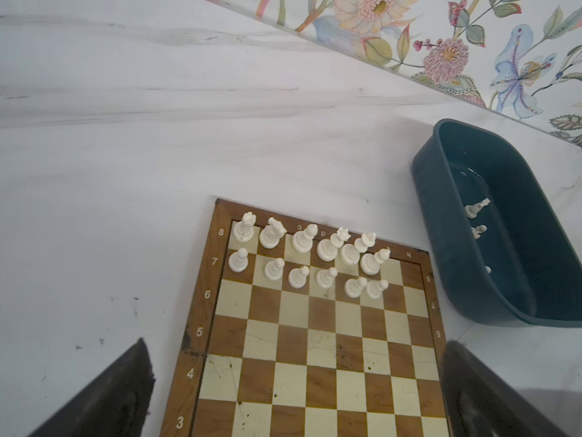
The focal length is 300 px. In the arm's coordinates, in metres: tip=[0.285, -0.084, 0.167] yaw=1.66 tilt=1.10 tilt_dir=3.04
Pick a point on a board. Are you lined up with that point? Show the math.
Board: pixel (306, 377)
Spot straight below the gripper: (222, 389)
Offset right in the picture ≈ 0.063 m
Offset up in the picture ≈ 0.006 m
Picture right, in the arm's axes = (cos(yaw), sin(yaw)) = (cos(1.66), sin(1.66)) = (-0.089, 0.996)
Picture up, in the arm's axes = (-sin(yaw), cos(yaw)) = (-0.996, -0.089)
Move = offset right · picture right + offset up · picture up = 0.063 · (-0.089, 0.996) + 0.006 · (-0.996, -0.089) = (-0.012, 0.062) m
Goal = tip + move = (0.285, -0.084) + (-0.012, 0.062) = (0.273, -0.022) m
Distance to move = √((-0.012)² + 0.062²) = 0.063 m
Lined up (within 0.02 m)? 0.063 ≥ 0.02, so no
